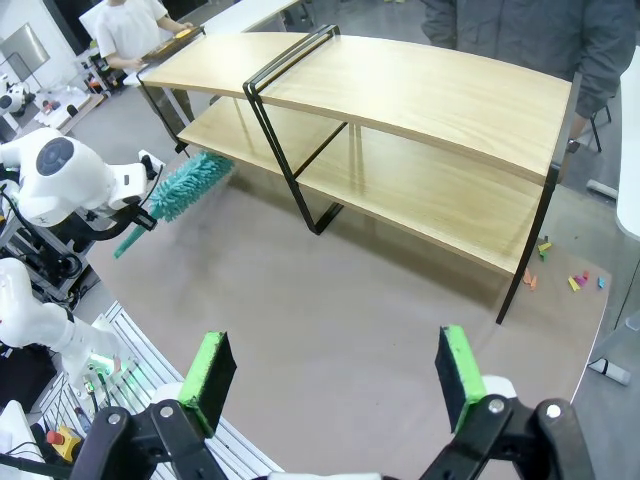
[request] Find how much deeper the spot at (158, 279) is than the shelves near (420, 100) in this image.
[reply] ~41.0cm
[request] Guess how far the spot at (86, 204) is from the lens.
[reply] ~51.0cm
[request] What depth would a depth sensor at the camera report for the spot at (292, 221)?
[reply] ~78.9cm
